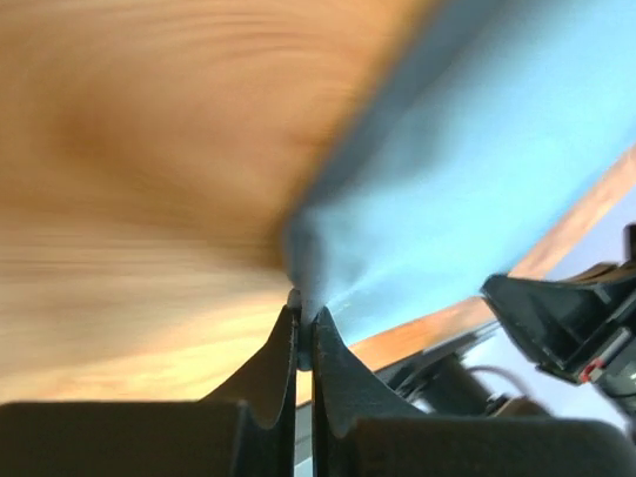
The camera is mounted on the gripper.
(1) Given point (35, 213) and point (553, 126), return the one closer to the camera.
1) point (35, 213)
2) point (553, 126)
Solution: 1) point (35, 213)
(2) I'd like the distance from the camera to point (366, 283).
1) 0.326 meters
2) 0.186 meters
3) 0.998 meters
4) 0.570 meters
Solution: 2) 0.186 meters
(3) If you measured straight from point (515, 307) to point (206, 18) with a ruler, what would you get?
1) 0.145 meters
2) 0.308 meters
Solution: 2) 0.308 meters
